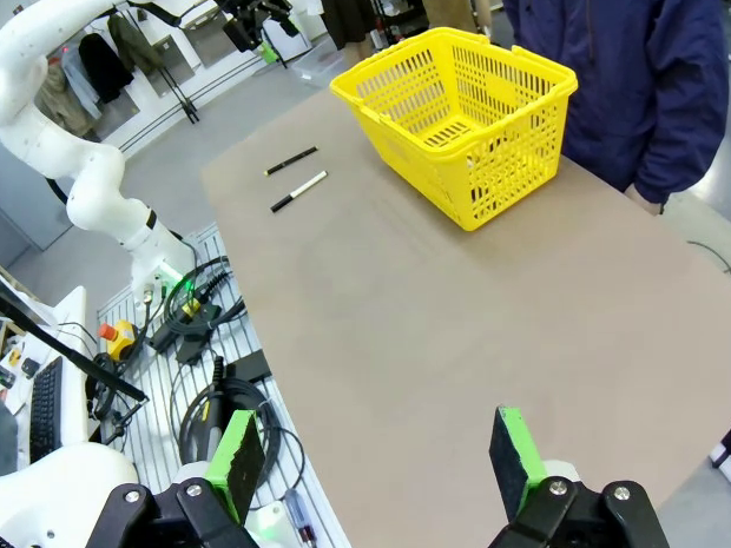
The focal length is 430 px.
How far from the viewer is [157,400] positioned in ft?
2.790

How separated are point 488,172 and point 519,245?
122mm

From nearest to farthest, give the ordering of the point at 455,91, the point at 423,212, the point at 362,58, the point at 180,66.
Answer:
the point at 423,212, the point at 455,91, the point at 362,58, the point at 180,66

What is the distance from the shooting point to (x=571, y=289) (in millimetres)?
521

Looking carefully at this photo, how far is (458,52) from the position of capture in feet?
2.312

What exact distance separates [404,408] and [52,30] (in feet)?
2.717

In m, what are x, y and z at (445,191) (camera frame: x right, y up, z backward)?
(0.108, 0.113, -0.571)

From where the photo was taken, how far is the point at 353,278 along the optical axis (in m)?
0.665

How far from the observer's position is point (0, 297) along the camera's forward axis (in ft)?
1.622

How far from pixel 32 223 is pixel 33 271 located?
1.627ft

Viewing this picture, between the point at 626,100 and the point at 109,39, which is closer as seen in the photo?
the point at 626,100

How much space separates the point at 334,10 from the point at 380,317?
2.073 m

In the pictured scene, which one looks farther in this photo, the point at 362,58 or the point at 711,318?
the point at 362,58

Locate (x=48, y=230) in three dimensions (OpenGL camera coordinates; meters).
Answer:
(-3.266, 0.475, -3.550)

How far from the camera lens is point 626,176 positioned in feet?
2.054

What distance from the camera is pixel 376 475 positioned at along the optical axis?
465 millimetres

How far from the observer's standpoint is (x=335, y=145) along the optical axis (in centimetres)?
92.4

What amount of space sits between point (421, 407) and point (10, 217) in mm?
4632

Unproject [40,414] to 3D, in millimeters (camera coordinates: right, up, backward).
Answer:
(-856, -361, -848)

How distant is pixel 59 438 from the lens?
77.6cm

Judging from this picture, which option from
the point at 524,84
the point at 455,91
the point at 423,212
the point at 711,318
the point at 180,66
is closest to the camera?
the point at 711,318

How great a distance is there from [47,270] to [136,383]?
3442 mm

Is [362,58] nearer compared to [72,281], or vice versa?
[362,58]
